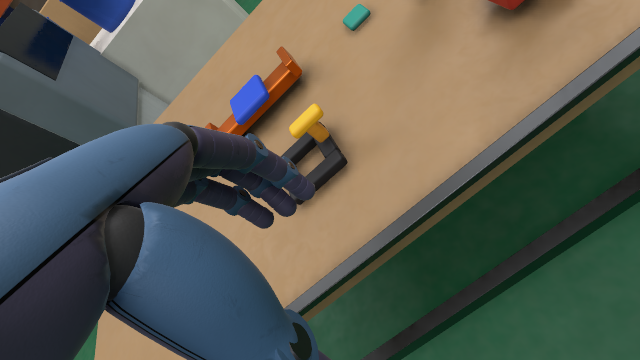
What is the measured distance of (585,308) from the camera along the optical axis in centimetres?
90.6

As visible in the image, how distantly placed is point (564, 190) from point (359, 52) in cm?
81.8

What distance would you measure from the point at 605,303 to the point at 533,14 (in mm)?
816

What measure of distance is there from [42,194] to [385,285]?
1293 mm

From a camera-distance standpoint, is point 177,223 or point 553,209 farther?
point 553,209

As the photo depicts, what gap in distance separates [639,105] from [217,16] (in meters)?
2.232

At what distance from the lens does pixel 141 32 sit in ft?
7.244

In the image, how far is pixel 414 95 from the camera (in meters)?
0.526

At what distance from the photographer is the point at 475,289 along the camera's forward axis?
0.917 metres

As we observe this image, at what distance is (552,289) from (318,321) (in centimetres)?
81.2

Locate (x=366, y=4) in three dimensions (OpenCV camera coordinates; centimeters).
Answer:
(9.4, -35.5, 70.5)

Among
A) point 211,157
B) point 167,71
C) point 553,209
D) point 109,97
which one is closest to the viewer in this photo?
point 211,157

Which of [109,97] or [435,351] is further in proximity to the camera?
[109,97]

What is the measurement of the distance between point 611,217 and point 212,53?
2375 mm

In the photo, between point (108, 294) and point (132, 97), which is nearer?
point (108, 294)

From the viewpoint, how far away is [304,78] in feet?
2.394

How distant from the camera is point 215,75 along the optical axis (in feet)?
3.374

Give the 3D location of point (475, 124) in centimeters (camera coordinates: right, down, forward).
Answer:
(19.8, -7.1, 44.3)

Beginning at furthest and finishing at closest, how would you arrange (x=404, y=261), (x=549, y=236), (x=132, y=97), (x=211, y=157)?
(x=132, y=97) → (x=404, y=261) → (x=549, y=236) → (x=211, y=157)

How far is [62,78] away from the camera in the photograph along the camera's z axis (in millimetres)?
1751

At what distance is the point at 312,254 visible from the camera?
517 millimetres

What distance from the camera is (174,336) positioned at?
8.2 cm

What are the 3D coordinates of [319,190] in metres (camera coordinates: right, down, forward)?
(-0.001, 0.017, 0.564)
